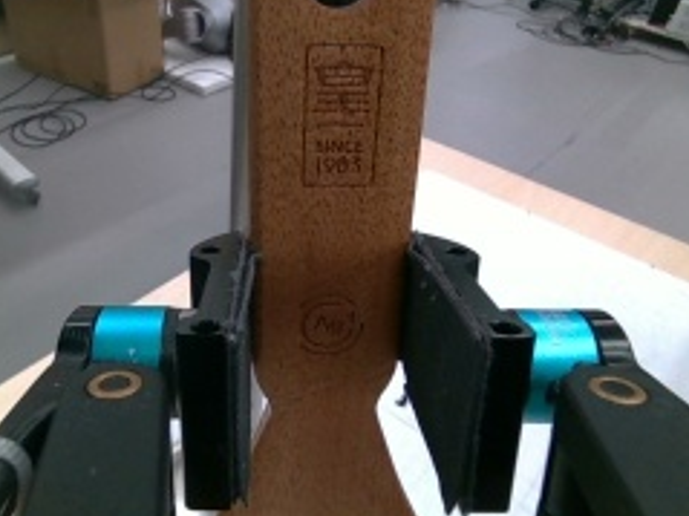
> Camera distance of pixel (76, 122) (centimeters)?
202.1 centimeters
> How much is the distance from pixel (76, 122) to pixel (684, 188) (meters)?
2.042 meters
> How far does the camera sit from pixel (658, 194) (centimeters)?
215.5 centimeters
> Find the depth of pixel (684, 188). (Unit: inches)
87.0 inches
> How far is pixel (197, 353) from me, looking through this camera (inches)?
2.8 inches
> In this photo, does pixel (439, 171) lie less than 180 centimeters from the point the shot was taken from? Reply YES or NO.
YES
